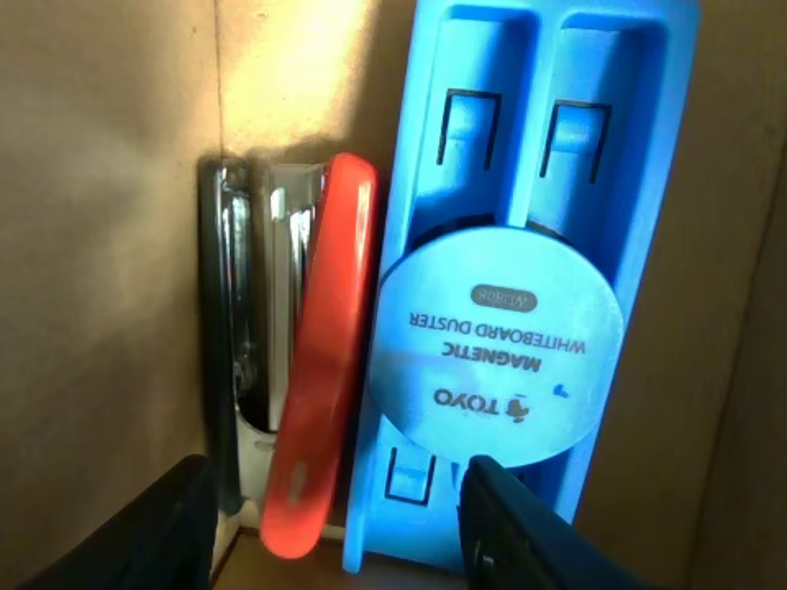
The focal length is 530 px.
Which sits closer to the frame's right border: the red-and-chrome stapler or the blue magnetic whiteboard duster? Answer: the blue magnetic whiteboard duster
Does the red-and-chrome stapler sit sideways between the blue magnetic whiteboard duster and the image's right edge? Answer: no
